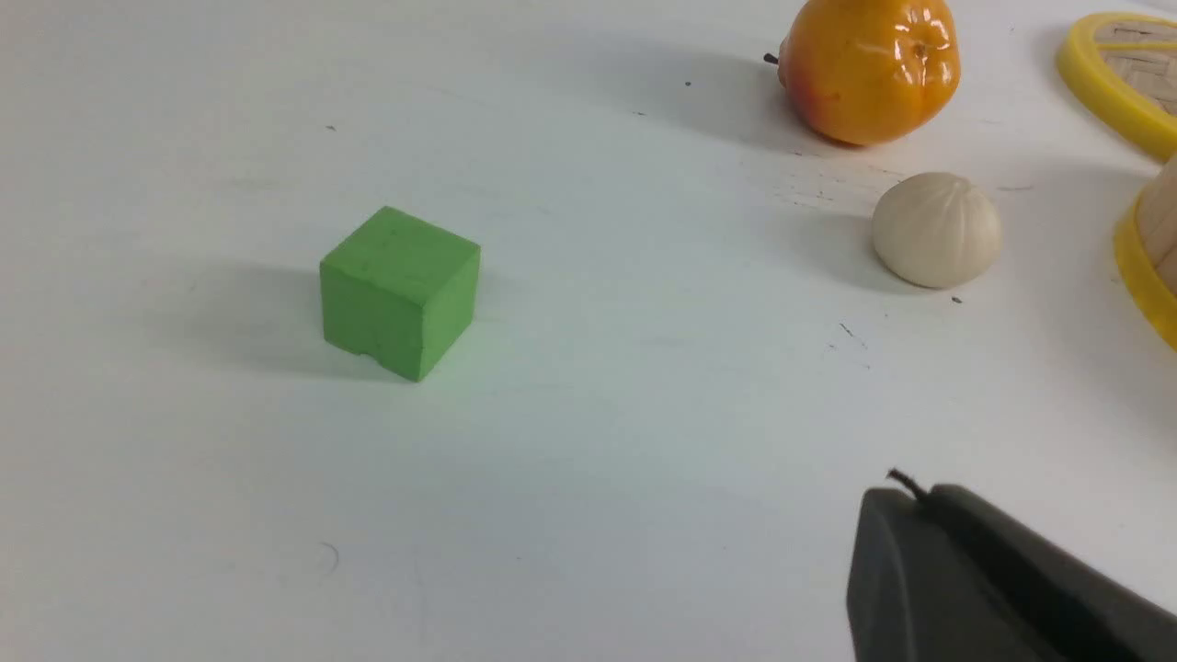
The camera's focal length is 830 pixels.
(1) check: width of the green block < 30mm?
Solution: No
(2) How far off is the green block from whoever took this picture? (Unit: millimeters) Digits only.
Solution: 236
